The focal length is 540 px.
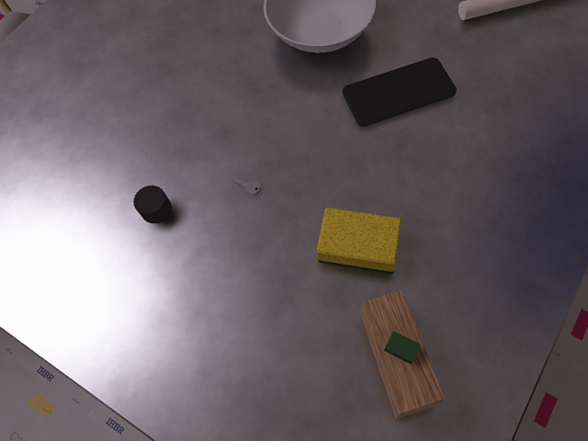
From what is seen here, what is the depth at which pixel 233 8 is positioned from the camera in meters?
0.807

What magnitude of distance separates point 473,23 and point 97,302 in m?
0.624

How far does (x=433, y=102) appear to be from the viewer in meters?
0.698

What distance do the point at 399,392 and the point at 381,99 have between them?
38.0 cm

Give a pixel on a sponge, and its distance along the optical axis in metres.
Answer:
(359, 240), 0.592 metres

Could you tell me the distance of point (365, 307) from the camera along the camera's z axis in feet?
1.755

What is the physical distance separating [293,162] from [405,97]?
172mm

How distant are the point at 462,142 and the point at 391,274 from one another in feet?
0.659

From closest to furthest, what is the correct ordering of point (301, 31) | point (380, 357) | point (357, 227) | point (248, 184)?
point (380, 357), point (357, 227), point (248, 184), point (301, 31)

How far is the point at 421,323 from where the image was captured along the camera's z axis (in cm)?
57.8

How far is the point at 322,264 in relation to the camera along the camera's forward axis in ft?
2.028

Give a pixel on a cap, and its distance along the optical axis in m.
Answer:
(152, 204), 0.641 m

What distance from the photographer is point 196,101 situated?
0.737 metres

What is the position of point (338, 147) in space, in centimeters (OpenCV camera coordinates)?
(5.7, -9.4, 68.5)

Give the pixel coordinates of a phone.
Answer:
(398, 91)

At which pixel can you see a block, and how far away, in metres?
[401,347], 0.503 metres

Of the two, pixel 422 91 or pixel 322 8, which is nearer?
pixel 422 91

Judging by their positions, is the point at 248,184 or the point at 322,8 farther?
the point at 322,8

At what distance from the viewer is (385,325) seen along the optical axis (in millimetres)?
525

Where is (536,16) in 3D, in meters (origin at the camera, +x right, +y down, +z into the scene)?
(0.344, -0.289, 0.751)

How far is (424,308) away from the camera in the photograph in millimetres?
585
